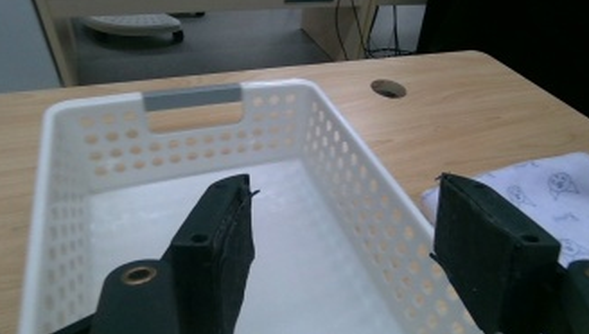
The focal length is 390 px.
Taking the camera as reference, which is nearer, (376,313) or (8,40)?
(376,313)

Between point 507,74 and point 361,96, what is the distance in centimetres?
27.1

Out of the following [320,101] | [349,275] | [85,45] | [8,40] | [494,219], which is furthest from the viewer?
[85,45]

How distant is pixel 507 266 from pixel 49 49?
4.862 ft

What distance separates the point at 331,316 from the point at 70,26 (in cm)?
191.4

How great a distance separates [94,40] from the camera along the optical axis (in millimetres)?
1783

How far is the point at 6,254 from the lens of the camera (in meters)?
0.282

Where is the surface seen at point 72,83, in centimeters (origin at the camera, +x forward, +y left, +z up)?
(137.0, 76.5, 28.8)

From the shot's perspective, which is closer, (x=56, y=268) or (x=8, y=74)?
(x=56, y=268)

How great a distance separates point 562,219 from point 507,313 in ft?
1.053

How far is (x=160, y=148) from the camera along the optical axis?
0.332 meters

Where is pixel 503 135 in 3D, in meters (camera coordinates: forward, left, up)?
(0.469, -0.255, 0.038)

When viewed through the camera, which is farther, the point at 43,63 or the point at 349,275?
the point at 43,63

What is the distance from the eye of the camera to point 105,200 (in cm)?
32.7

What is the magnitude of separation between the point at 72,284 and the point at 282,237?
0.489ft

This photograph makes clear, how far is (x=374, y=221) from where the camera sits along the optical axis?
278 millimetres

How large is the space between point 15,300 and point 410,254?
26.0 cm

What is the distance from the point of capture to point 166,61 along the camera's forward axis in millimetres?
1693

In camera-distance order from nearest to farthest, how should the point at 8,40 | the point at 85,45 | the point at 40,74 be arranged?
the point at 8,40 < the point at 40,74 < the point at 85,45

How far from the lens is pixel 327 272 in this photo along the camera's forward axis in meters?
0.293

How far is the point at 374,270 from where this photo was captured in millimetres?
285

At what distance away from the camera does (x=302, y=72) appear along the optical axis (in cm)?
53.8

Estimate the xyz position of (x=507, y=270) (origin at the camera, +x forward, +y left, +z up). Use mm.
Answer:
(71, -40, -19)
